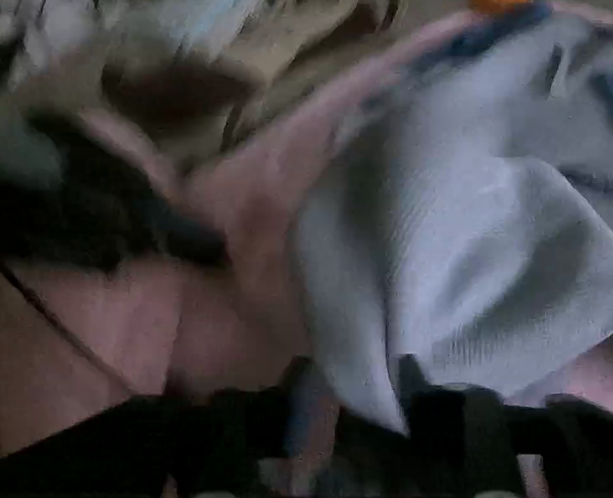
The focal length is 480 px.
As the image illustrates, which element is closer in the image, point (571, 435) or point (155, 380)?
point (571, 435)

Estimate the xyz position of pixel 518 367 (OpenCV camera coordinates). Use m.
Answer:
(0.073, 0.042, 0.151)

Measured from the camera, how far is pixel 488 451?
0.066m

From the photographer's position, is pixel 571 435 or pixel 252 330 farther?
pixel 252 330

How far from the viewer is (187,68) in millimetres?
560

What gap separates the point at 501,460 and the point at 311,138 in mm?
426

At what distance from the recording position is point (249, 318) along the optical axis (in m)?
0.318

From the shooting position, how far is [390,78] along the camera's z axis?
0.517 meters

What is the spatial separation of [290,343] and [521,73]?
0.377 metres

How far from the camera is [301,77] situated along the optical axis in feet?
1.839

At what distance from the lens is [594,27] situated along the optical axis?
0.502 metres

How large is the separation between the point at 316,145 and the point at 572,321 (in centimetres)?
33.6

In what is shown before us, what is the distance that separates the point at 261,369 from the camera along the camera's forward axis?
0.285 m

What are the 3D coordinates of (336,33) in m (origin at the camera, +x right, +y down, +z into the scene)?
(0.034, -0.287, 0.594)

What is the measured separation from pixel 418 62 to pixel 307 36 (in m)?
0.148

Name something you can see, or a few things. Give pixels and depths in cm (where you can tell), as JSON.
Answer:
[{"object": "chair", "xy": [252, 19], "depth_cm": 57.6}, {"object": "garment", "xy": [478, 245]}]

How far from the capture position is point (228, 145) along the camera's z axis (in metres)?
0.537

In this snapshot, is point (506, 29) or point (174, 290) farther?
point (506, 29)
